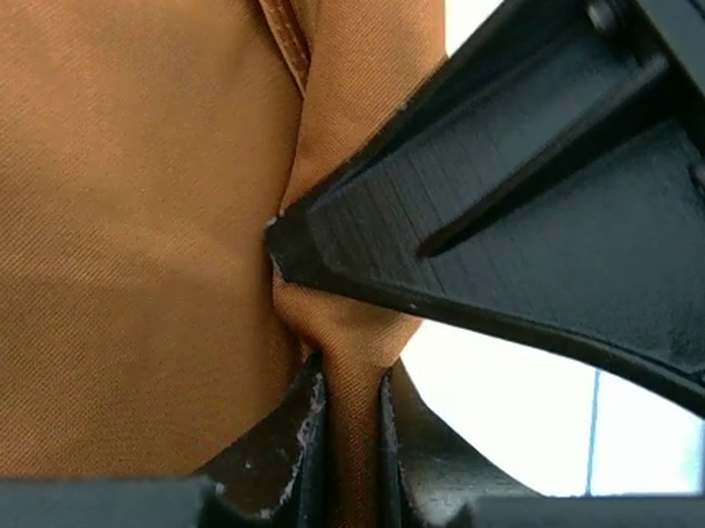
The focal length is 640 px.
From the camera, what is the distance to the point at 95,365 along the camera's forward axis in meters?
0.106

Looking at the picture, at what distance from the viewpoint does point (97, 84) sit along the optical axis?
107 millimetres

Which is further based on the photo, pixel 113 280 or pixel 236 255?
pixel 236 255

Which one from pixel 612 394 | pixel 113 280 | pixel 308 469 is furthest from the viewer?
pixel 612 394

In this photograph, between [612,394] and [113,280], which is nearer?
[113,280]

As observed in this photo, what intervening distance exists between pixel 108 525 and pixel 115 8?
9.9 cm

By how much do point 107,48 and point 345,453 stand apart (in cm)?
8.6

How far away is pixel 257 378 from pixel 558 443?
19.9cm

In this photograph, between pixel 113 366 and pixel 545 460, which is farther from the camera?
pixel 545 460

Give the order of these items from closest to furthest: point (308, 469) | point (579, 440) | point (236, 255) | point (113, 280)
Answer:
point (308, 469)
point (113, 280)
point (236, 255)
point (579, 440)

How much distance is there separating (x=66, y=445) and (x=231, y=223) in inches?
2.01

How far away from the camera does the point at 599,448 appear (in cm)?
32.8

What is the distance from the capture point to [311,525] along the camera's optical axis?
93mm

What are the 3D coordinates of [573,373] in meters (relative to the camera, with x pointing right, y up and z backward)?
(0.105, -0.052, -0.301)

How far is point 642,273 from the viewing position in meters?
0.092

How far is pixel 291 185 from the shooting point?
0.140 metres

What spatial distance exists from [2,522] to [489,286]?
8.2 centimetres

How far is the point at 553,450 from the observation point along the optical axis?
0.932 feet

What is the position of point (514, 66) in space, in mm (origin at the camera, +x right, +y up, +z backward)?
(27, 32, -106)

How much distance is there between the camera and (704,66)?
84 millimetres

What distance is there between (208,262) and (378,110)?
4.5cm

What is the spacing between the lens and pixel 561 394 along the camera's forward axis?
0.952 feet

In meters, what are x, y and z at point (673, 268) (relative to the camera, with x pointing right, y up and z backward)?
(0.045, -0.001, -0.090)
